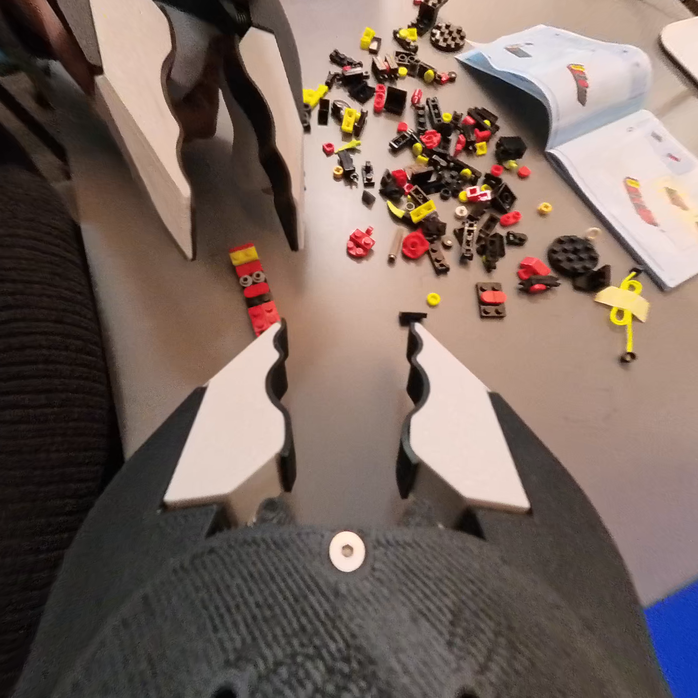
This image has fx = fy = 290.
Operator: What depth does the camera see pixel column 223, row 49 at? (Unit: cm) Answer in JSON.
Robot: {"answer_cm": 15.3}
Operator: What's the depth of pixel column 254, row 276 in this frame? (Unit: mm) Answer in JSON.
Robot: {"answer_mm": 183}
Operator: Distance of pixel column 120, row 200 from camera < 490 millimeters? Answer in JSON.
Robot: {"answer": true}
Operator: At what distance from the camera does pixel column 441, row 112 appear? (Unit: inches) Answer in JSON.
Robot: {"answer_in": 9.1}
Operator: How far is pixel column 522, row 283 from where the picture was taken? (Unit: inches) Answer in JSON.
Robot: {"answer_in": 7.7}
